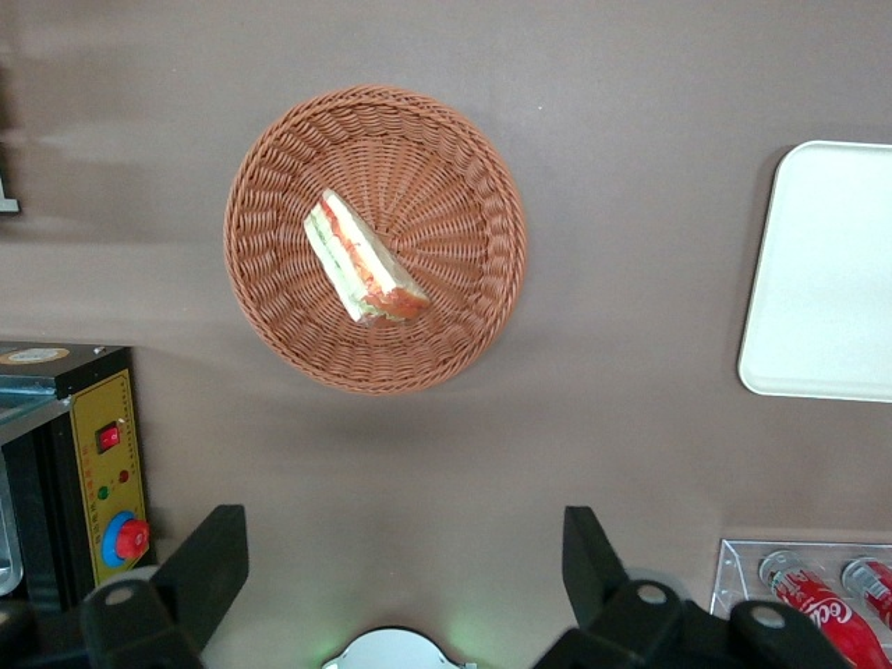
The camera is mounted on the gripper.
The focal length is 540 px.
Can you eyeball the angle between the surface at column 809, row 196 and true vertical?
89 degrees.
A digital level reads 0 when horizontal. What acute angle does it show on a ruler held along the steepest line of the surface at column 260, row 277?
55 degrees.
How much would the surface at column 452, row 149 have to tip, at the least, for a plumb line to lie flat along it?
33 degrees.
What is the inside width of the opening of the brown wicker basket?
0.275 metres.
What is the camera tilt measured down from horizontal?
77 degrees.
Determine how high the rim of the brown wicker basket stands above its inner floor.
0.040 metres.
